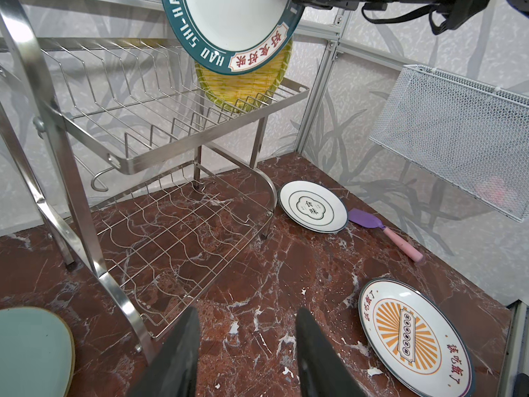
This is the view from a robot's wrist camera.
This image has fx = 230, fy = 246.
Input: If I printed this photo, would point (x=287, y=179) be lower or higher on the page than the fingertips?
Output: Higher.
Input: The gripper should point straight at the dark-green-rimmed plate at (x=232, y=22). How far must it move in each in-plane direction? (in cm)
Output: 2.0 cm to the left, then 13.2 cm up.
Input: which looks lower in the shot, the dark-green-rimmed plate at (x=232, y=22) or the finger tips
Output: The finger tips.
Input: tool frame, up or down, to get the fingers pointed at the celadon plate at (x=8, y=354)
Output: Down.
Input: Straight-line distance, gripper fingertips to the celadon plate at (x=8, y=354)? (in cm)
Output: 41.9 cm.
